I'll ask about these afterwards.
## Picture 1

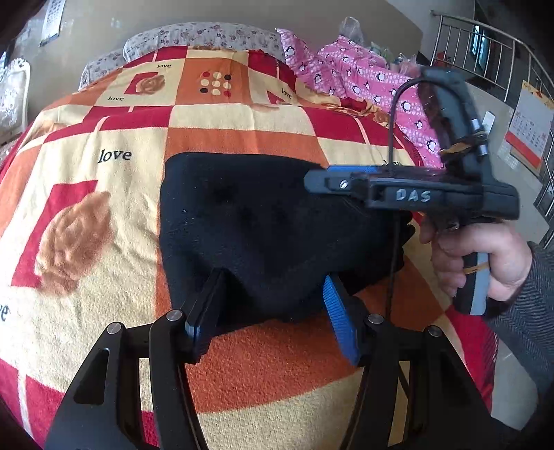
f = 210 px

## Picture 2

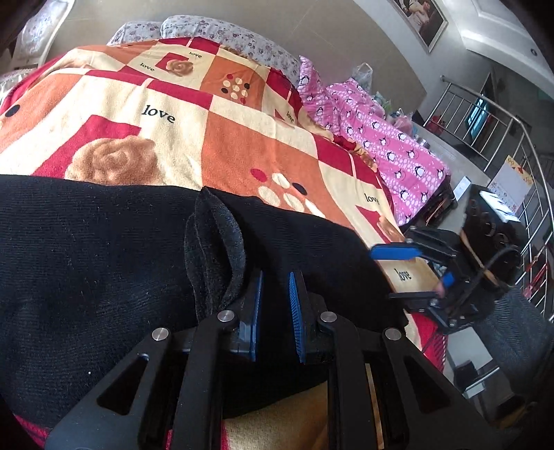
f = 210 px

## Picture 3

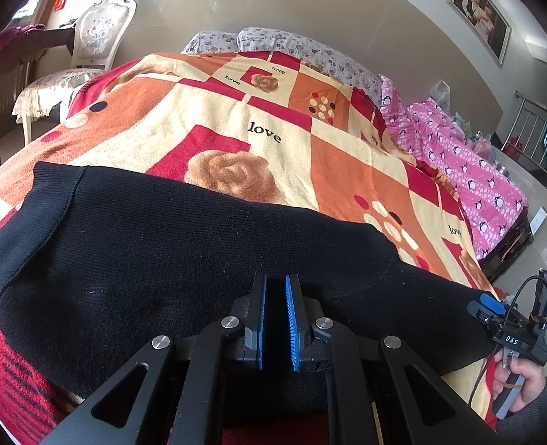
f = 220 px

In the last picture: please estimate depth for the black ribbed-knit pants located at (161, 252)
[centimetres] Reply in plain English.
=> About 10.6 cm.
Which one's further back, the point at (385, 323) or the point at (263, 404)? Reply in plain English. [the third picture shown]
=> the point at (385, 323)
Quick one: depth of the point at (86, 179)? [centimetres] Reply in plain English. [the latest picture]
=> 10.6 cm from the camera.
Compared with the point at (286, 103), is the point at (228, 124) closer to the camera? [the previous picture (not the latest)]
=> Yes
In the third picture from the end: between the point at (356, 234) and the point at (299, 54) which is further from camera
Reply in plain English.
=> The point at (299, 54) is more distant.
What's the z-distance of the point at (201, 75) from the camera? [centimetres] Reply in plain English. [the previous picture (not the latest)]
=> Looks like 58.0 cm.
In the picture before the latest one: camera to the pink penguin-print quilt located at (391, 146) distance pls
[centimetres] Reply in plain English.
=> That's 95.6 cm.
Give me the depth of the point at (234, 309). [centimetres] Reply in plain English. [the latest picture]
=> Somewhere near 9.2 cm.
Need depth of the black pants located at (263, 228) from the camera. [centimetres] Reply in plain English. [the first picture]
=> 13.1 cm.
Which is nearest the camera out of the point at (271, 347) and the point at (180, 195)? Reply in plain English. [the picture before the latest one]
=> the point at (271, 347)
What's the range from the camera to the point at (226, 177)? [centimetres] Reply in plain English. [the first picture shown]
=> The camera is 14.9 cm from the point at (226, 177).
